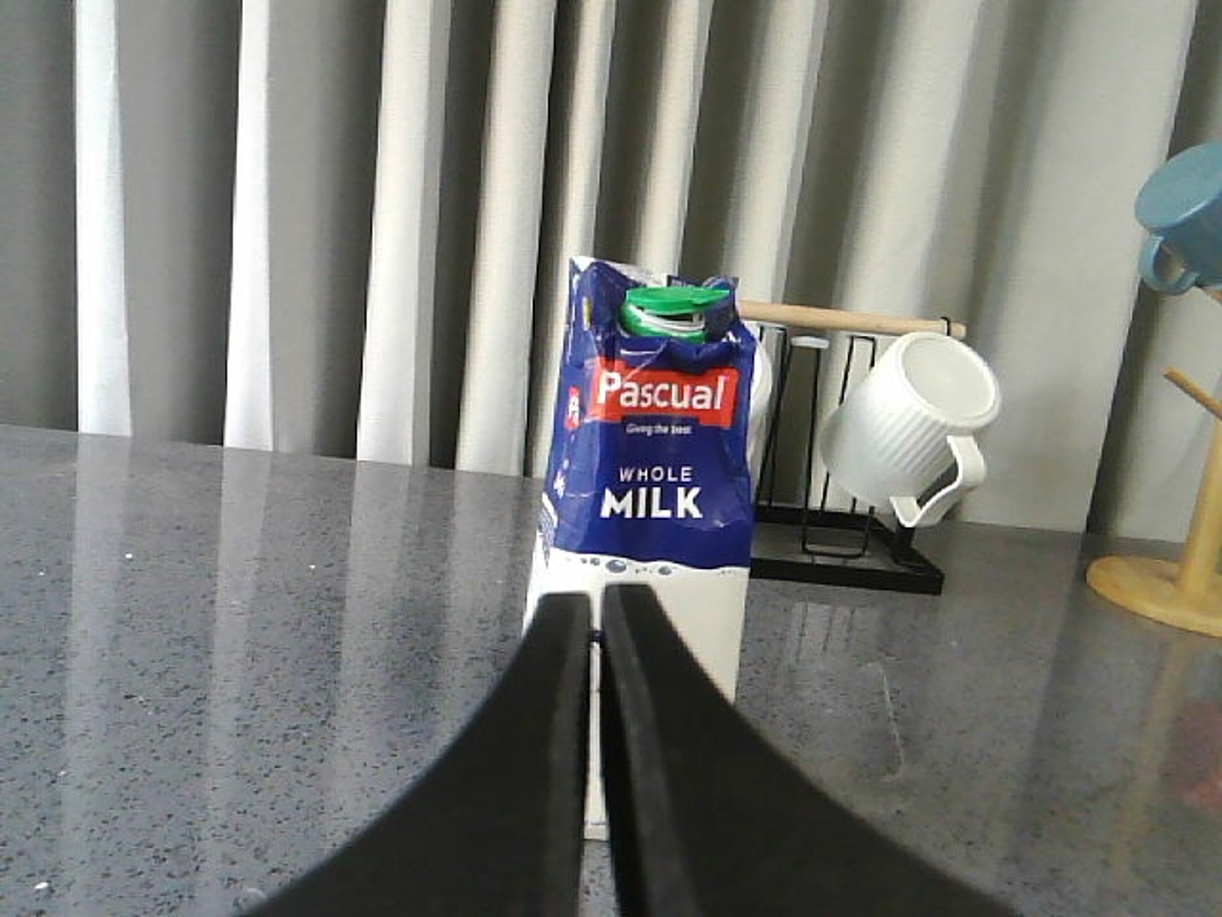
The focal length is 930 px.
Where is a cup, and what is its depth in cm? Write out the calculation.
Pixel: (905, 425)
Edges: (860, 500), (982, 361)
Size in pixels = sqrt((982 - 860)^2 + (500 - 361)^2) = 185 px
True size ≈ 11.8 cm
Distance from the camera = focal length * true size / size in pixels = 930 * 11.8 / 185 = 59.3 cm
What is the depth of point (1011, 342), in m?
0.812
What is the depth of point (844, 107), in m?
0.776
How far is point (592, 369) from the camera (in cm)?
29.1
